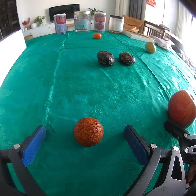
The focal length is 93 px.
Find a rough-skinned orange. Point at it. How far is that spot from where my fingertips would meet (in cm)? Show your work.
Where the fingertips would meet: pixel (84, 124), depth ≈ 13.1 cm
Rough-skinned orange: pixel (88, 132), depth ≈ 8.6 cm
Forward = object depth - fingertip depth = 8.6 - 13.1 = -4.5 cm
Right of the fingertips ≈ 0.4 cm
Down from the fingertips ≈ -0.4 cm
Total distance = √(forward² + right² + down²) = √((-4.5)² + 0.4² + (-0.4)²) = 4.5 cm
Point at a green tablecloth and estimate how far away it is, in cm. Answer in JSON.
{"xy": [70, 84], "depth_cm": 15.9}
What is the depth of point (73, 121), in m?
0.120
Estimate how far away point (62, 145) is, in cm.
10.0
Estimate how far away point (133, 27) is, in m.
1.229
